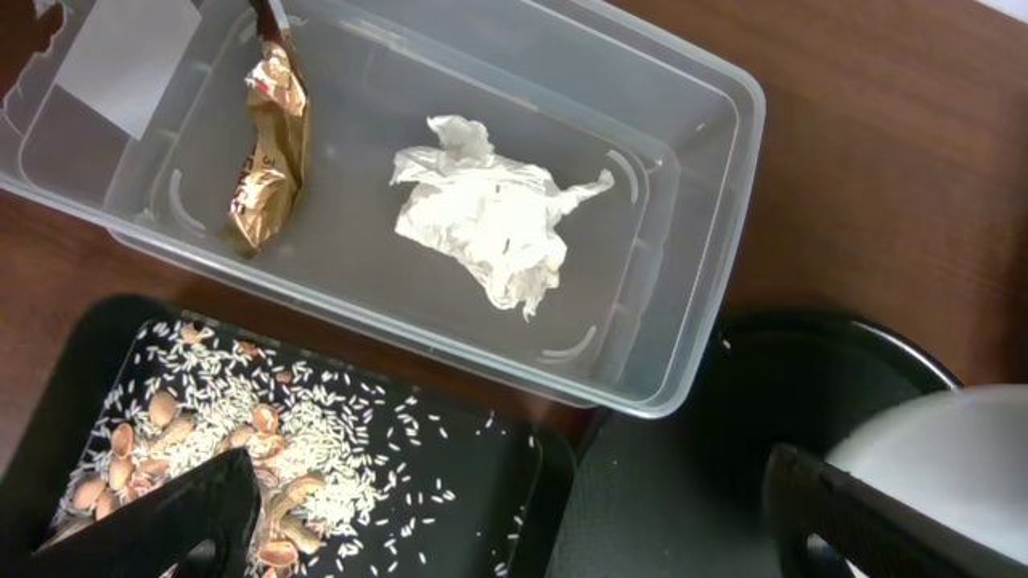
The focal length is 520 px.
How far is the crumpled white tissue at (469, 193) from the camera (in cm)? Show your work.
True size ≈ 11.1 cm
Opposite edges: (398, 154), (565, 246)
Size in the image = sqrt((565 - 398)^2 + (246 - 154)^2) = 191 px
Distance = focal length * true size / size in the image = 520 * 11.1 / 191 = 30.2 cm
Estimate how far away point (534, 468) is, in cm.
33.0
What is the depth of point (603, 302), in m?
0.348
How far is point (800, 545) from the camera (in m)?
0.085
